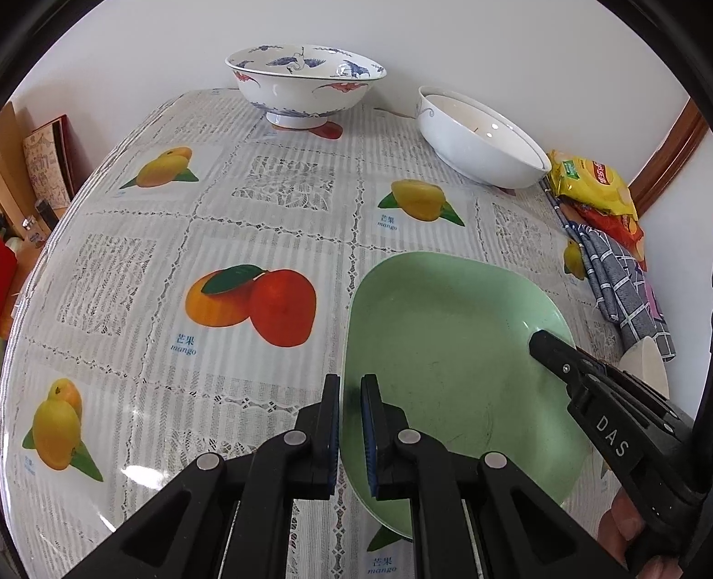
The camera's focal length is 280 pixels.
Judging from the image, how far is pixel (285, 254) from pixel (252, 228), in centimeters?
Just about 3.4 cm.
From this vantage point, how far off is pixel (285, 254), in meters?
I'd say 0.187 m.
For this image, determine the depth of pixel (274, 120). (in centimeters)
Its depth is about 27.4 cm.
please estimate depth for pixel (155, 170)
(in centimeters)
It's 20.2 cm away.
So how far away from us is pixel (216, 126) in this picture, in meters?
It's about 0.255 m away.
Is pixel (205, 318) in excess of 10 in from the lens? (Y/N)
N
